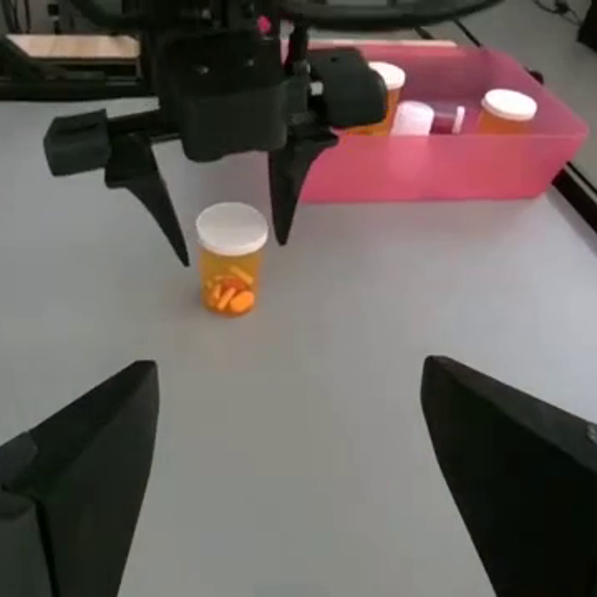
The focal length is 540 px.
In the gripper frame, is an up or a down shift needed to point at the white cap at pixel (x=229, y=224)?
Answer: Down
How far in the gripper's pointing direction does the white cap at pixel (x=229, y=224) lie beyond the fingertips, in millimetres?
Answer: 262 millimetres
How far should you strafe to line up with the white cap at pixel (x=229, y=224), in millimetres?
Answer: Left: 29 millimetres
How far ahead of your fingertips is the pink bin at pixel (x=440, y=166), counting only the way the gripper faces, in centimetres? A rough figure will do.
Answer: 38 centimetres
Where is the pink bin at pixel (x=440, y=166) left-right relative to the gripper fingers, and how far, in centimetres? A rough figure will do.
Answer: Right: 15 centimetres
